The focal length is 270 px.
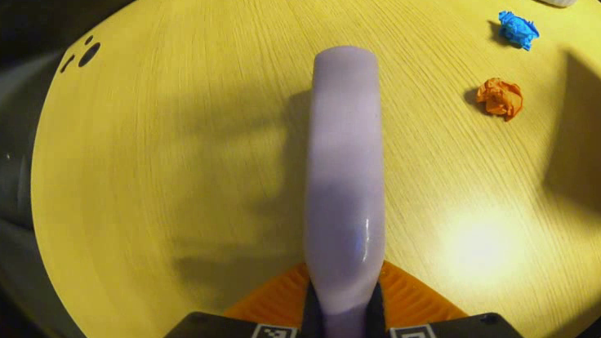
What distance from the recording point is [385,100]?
154 millimetres

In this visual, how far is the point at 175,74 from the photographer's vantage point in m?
0.192

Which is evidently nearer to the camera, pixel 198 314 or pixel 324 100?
pixel 198 314

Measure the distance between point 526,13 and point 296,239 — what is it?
344 millimetres

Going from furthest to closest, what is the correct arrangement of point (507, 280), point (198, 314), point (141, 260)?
point (141, 260), point (507, 280), point (198, 314)

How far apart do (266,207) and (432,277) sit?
0.106 m

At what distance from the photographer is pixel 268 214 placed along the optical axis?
0.488ft

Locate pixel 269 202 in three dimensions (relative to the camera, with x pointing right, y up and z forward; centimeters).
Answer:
(-1.8, -2.2, 15.0)

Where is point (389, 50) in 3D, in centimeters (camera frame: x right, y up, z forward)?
(6.3, 9.8, 16.4)

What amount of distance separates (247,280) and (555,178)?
22.1cm

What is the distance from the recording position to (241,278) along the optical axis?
14.2cm

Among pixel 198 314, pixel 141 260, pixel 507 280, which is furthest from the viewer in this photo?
pixel 141 260

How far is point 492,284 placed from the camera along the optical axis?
0.113 metres

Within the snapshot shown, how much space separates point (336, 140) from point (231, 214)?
0.270 ft

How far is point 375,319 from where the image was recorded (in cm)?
8.6

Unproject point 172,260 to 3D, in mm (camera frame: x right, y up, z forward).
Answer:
(-87, -71, 151)

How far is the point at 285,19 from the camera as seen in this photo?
189mm

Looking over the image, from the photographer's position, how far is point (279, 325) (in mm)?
85

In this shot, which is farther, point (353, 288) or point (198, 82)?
point (198, 82)

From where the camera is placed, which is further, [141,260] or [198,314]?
[141,260]

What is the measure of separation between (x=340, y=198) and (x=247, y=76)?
0.127 meters

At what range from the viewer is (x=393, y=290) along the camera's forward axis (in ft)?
0.340

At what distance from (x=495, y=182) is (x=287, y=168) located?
0.425 feet
